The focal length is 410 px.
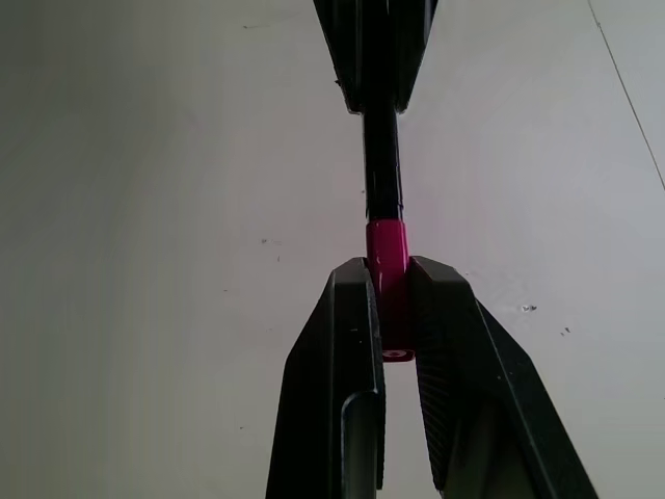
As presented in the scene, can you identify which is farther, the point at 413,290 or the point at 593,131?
the point at 593,131

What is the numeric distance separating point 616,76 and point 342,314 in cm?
33.6

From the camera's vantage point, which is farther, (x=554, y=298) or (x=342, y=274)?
(x=554, y=298)

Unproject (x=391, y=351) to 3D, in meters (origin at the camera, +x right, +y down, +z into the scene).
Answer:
(0.014, 0.023, 0.090)

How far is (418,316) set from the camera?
86mm

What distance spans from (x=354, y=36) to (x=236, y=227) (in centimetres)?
10.2

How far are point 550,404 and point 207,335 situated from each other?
5.08 inches

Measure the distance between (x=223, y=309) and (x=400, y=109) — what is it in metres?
0.104

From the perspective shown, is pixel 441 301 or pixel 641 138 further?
pixel 641 138

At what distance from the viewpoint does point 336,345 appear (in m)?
0.066

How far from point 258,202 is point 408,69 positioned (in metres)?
0.103

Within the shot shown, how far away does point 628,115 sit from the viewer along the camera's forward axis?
0.919ft

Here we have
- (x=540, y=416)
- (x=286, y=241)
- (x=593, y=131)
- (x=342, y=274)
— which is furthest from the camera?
(x=593, y=131)

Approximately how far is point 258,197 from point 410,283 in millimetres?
113

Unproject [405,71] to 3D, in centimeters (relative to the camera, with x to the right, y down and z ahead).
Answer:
(2.0, -4.5, 10.3)

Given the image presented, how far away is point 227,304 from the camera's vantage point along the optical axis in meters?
0.167

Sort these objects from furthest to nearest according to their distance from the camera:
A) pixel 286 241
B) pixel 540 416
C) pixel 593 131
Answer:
1. pixel 593 131
2. pixel 286 241
3. pixel 540 416

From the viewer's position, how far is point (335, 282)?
0.081 metres

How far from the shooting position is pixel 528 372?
2.48 inches

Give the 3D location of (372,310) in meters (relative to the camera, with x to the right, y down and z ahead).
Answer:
(0.008, 0.011, 0.074)

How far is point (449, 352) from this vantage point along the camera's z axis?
66 mm

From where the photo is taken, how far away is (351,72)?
0.344ft

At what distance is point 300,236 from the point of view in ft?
0.611
